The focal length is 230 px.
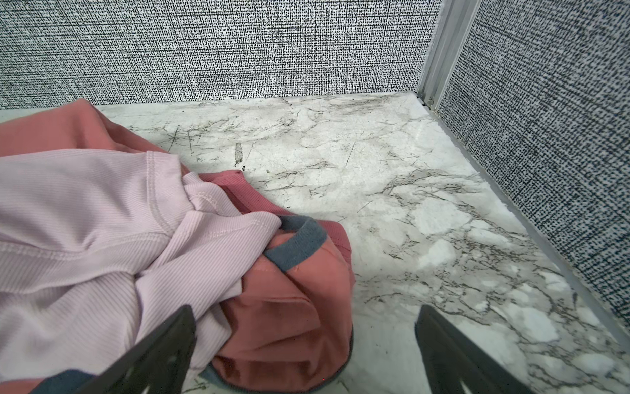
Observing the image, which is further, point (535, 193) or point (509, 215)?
point (535, 193)

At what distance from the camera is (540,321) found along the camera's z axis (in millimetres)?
170

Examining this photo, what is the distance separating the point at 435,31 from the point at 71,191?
51.2 cm

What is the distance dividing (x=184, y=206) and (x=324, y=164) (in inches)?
6.50

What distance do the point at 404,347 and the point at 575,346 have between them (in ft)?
0.378

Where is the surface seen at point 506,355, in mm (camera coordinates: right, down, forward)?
(127, 98, 157)

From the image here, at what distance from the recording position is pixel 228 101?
37.8 cm

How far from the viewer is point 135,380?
2.48 inches

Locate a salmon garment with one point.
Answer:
(291, 310)

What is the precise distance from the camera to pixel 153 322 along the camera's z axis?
0.379 ft

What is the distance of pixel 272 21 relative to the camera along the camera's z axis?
1.164ft

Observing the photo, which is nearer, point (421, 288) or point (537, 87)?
point (421, 288)

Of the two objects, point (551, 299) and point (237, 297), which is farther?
point (551, 299)

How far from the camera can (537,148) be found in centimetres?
27.3

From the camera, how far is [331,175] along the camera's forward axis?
0.866ft

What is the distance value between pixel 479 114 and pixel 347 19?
0.252 m

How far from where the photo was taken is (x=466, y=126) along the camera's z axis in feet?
1.231

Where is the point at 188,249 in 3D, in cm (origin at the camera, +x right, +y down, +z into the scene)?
(-7.8, 3.0, 13.7)
